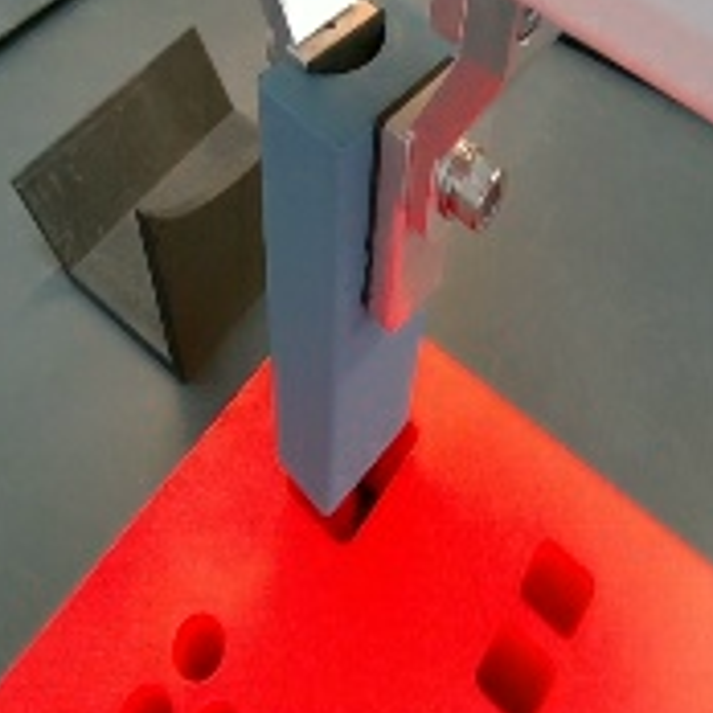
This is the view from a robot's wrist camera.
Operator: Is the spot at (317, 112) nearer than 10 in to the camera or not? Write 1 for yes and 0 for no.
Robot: 1
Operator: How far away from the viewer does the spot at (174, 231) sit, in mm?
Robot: I'd say 238 mm.
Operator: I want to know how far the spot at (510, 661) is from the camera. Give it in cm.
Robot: Depth: 19.5 cm.
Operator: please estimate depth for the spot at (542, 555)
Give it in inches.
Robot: The camera is 8.0 in from the spot at (542, 555).
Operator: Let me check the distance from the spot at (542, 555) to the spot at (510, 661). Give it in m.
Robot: Approximately 0.027 m.
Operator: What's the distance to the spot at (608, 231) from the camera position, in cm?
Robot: The depth is 33.5 cm.
